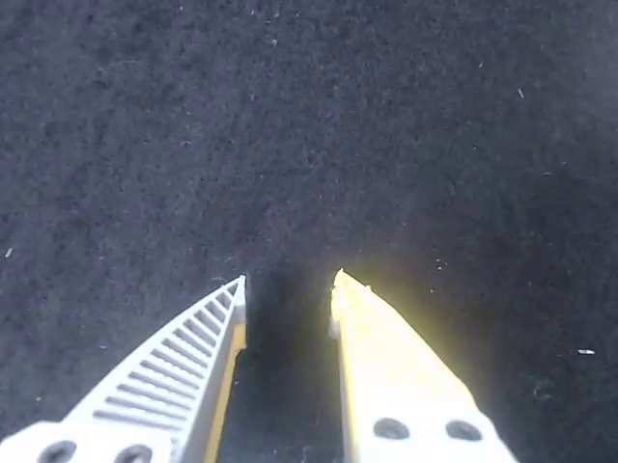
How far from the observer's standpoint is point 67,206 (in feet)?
0.43

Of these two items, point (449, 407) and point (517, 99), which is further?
point (517, 99)

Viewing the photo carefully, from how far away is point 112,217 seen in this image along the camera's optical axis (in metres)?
0.13

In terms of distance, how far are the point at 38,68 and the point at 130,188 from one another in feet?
0.16

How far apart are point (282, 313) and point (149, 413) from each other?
55mm

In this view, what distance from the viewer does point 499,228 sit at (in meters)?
0.13

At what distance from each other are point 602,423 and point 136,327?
136mm

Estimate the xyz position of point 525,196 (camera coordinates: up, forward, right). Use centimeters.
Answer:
(0.9, 13.2, 6.8)

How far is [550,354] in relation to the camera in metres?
0.13

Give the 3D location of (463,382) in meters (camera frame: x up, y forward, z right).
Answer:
(-0.045, 0.126, 0.047)

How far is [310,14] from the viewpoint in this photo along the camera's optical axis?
0.14 meters

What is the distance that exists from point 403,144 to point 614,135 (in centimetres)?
6.5

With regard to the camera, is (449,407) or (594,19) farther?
(594,19)

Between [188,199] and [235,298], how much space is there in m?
0.04

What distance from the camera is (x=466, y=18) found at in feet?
0.46

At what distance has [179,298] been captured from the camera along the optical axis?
127 millimetres

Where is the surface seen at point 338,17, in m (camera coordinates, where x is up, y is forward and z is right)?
(0.066, 0.139, 0.013)

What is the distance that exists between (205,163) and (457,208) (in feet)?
0.25

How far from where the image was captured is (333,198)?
13.2 centimetres

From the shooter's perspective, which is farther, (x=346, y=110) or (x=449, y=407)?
(x=346, y=110)

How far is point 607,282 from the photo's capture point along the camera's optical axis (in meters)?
0.13
